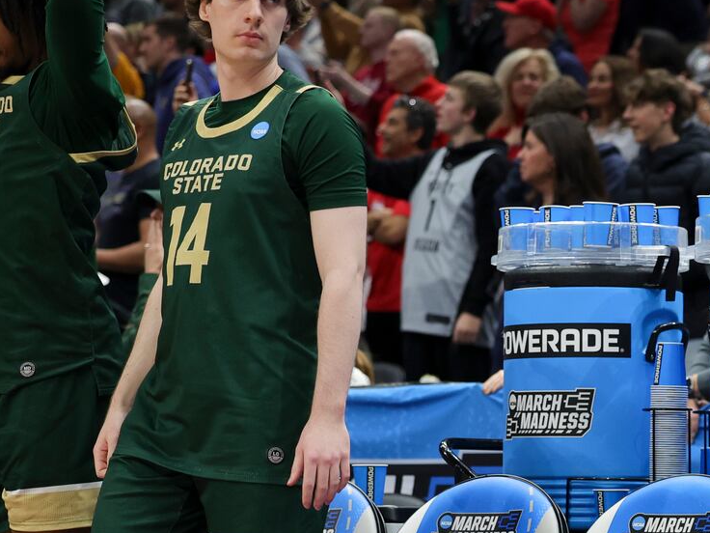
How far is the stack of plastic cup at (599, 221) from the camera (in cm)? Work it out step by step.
Endpoints: (599, 202), (599, 246)
Physical span ~ 12.9 cm
Span in the image = 246 - 202 = 44 px
Focal length ~ 3770 px
Depth = focal length * physical span / span in the image = 3770 * 12.9 / 44 = 1105.3 cm
